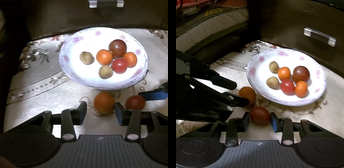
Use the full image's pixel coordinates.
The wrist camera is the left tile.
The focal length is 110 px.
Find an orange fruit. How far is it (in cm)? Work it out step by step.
Pixel: (104, 104)
Edge pixels: (93, 103), (115, 103)
Size in the image = 115 - 93 = 22 px
Real size ≈ 3.0 cm
Distance = focal length × real size / size in the image = 110 × 3.0 / 22 = 15.0 cm
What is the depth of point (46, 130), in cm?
6.2
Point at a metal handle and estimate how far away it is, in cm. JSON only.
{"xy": [106, 3], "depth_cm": 22.7}
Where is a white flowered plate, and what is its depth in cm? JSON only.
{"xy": [84, 77], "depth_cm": 20.4}
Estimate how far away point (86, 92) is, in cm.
20.0
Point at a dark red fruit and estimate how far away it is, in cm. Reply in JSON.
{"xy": [135, 102], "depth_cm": 15.6}
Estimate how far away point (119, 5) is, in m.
0.237
